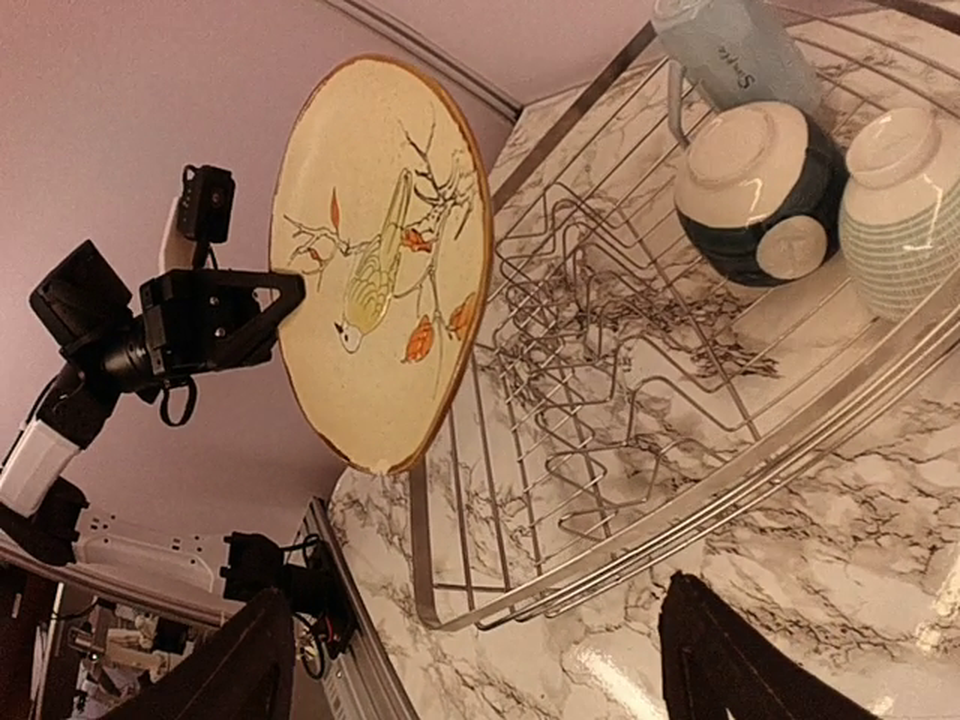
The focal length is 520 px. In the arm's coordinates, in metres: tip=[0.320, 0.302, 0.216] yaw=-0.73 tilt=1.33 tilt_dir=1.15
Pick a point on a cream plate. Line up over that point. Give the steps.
Cream plate: pixel (381, 203)
Going straight down, the gripper lands at: (799, 635)
Offset right in the picture ≈ -0.040 m
Offset up in the picture ≈ 0.181 m
Picture right, in the arm's axes = (cos(yaw), sin(yaw)) = (cos(-0.73), sin(-0.73)) = (0.745, -0.667)
Picture up, in the arm's axes = (-sin(yaw), cos(yaw)) = (0.667, 0.745)
Move = offset right × picture right + offset up × picture up = -0.040 × (0.745, -0.667) + 0.181 × (0.667, 0.745) = (0.091, 0.162) m
New position = tip + move = (0.320, 0.302) + (0.091, 0.162) = (0.411, 0.464) m
Distance to move = √(0.091² + 0.162²) = 0.186 m
Lined up already (within 0.02 m)? 0.186 ≥ 0.02, so no
